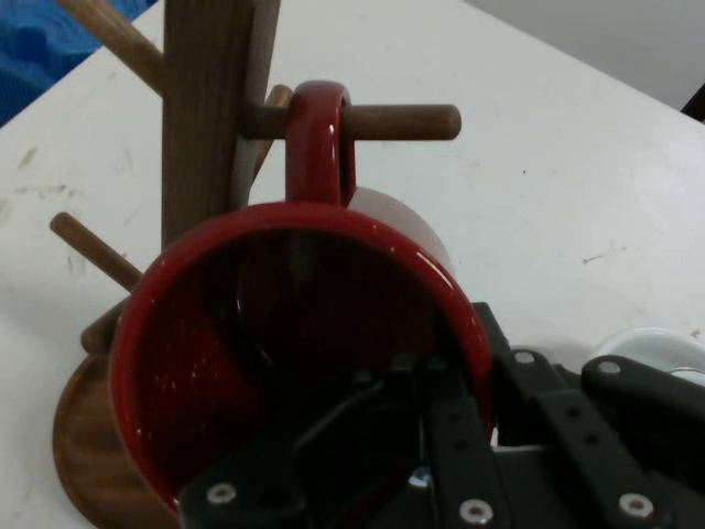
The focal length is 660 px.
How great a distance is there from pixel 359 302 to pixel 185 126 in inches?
3.21

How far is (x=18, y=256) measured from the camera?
1.440ft

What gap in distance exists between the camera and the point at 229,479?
115mm

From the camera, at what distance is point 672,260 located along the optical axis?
0.608 meters

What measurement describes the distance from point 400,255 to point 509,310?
0.391 m

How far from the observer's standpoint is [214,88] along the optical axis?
0.174 m

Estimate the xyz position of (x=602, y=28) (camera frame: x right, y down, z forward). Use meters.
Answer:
(0.384, -0.364, 1.037)

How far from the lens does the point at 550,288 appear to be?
550 millimetres

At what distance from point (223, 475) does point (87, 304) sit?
35.0 cm

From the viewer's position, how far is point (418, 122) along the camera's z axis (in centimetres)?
17.6

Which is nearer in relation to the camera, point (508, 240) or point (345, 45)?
point (508, 240)

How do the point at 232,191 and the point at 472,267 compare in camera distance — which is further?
the point at 472,267

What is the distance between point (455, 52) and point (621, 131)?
192mm

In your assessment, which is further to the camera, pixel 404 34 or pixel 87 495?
pixel 404 34

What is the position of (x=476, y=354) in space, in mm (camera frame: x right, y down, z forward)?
(29, 21, 157)

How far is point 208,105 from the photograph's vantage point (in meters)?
0.178

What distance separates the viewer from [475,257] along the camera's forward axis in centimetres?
54.9

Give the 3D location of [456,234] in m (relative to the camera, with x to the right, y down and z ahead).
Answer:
(0.087, -0.025, 0.558)

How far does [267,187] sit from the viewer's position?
534mm

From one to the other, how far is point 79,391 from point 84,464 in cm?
4.5

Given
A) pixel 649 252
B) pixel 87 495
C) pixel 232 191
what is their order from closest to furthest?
pixel 232 191 → pixel 87 495 → pixel 649 252

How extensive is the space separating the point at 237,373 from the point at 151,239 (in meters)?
0.274

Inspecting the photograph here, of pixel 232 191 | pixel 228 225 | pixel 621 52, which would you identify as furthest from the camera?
pixel 621 52
